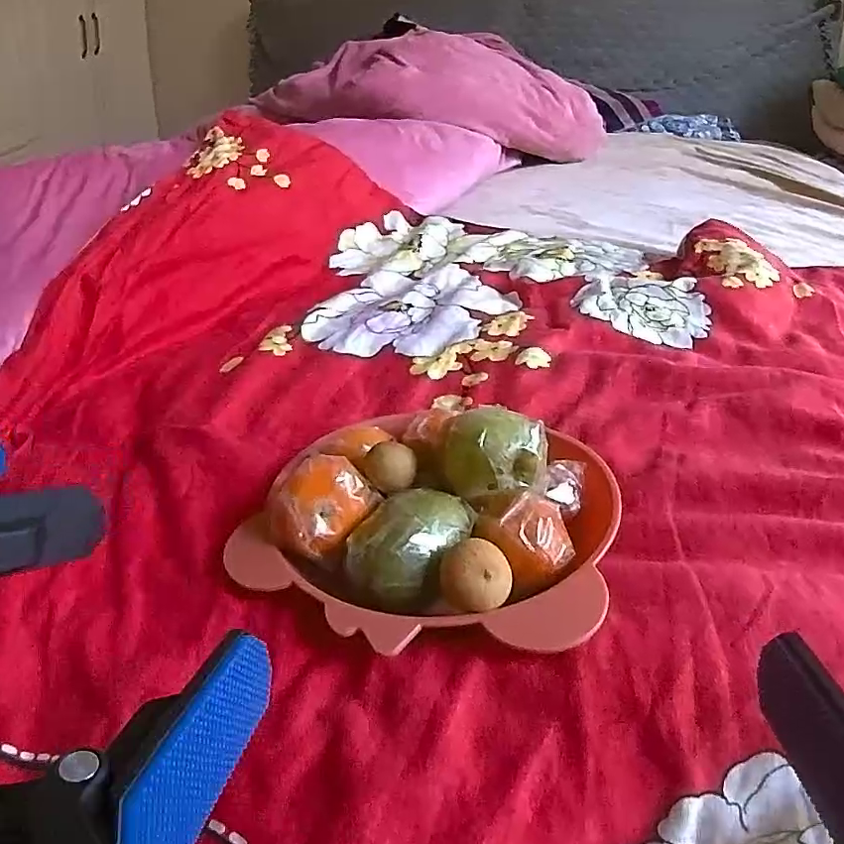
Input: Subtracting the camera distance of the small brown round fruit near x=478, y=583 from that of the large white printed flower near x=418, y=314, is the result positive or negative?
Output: positive
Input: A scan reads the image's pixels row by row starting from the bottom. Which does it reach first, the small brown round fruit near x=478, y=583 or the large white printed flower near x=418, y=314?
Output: the small brown round fruit
